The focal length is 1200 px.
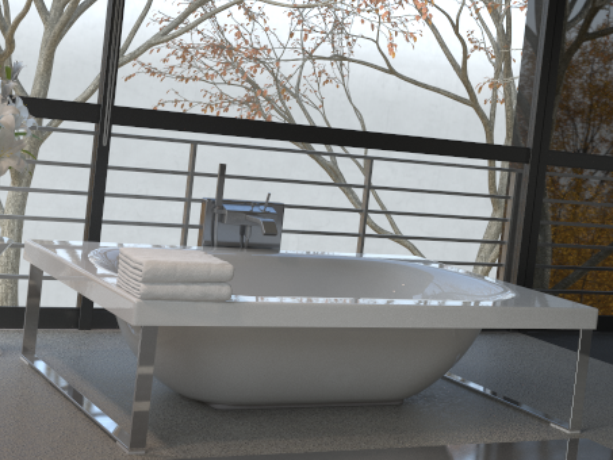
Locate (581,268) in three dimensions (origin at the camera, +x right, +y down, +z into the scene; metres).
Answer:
(1.51, 0.21, 6.61)

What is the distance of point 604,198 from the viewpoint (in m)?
6.47

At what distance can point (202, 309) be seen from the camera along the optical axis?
397 centimetres

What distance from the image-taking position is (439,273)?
5.48m

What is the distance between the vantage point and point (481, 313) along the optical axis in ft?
14.8

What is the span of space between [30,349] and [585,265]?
3.09 metres

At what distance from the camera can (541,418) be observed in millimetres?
4962

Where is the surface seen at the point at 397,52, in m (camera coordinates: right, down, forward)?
(0.63, -1.23, 8.25)

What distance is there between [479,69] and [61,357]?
4.56 m

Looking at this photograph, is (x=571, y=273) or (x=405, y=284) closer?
(x=405, y=284)

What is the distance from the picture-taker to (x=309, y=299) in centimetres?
424

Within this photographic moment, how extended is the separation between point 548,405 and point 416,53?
145 inches

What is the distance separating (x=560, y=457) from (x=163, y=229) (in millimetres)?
3444

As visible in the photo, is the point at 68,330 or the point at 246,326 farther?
the point at 68,330

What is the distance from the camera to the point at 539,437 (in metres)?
4.70

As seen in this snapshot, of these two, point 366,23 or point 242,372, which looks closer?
point 242,372

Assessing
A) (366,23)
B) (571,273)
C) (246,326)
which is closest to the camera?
(246,326)

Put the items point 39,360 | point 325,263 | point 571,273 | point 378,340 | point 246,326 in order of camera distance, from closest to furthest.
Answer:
point 246,326 → point 378,340 → point 39,360 → point 325,263 → point 571,273

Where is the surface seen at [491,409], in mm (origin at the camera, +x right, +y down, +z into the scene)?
(779, 750, 5085)

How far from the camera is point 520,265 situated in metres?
7.00

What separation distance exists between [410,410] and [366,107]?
3.56 metres

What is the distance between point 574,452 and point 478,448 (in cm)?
38

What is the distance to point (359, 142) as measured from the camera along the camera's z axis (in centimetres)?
639
